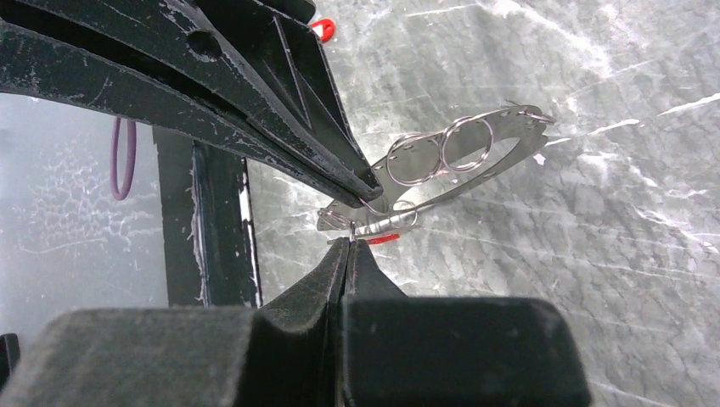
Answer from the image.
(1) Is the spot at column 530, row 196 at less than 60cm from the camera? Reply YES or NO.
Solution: YES
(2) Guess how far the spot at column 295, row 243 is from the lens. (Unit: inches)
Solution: 13.1in
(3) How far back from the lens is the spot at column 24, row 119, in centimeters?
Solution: 55.5cm
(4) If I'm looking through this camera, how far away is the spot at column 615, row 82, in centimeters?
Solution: 24.5cm
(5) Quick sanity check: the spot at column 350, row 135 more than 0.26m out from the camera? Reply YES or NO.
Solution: NO
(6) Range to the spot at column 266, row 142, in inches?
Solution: 5.1in
